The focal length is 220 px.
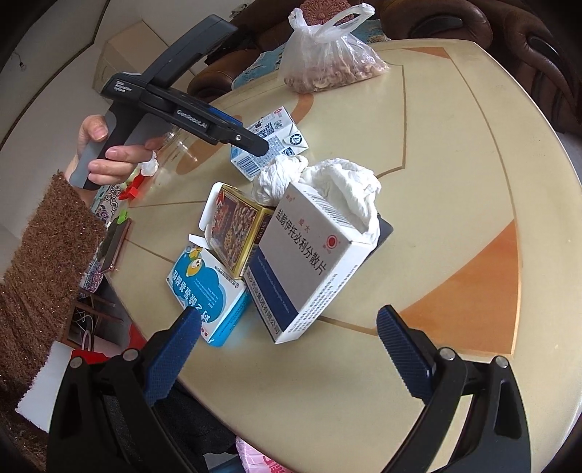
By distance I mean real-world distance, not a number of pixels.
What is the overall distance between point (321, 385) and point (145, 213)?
1.725ft

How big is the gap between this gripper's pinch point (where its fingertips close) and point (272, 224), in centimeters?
5.3

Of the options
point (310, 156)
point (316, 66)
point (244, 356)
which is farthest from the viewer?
point (316, 66)

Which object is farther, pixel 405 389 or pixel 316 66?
pixel 316 66

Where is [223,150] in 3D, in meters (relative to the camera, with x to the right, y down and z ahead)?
(-0.121, -0.177, 0.378)

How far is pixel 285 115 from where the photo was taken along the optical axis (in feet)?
0.750

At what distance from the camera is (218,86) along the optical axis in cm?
114.2

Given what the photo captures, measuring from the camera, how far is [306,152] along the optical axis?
0.808 feet

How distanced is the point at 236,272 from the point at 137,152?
6.08 inches

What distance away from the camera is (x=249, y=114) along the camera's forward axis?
419 mm

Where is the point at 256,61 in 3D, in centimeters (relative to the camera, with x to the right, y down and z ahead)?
(-21.0, -122.5, 110.3)

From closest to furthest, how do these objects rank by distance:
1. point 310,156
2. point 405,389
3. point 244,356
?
point 405,389 < point 244,356 < point 310,156

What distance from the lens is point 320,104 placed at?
0.295 m

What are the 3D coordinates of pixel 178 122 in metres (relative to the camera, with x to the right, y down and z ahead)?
(-0.082, -0.091, 0.133)

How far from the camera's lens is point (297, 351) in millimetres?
144

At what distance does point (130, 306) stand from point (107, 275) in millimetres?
269

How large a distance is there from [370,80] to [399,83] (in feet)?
0.185

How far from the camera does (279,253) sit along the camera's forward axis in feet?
0.447

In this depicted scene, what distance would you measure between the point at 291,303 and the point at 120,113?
0.717 feet

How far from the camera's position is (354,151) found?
0.209 meters

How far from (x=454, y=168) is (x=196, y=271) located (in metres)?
0.254

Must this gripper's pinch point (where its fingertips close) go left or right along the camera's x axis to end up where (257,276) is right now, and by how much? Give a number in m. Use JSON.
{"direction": "left", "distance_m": 0.022}

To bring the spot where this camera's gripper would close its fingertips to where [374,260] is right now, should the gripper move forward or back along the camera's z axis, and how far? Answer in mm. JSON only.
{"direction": "forward", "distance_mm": 19}

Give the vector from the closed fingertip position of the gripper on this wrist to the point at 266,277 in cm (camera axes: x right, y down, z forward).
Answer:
(-1.6, -1.5, 1.6)

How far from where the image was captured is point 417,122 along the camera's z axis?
18.6 centimetres

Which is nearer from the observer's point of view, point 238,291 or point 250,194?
point 238,291

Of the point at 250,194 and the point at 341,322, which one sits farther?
the point at 250,194
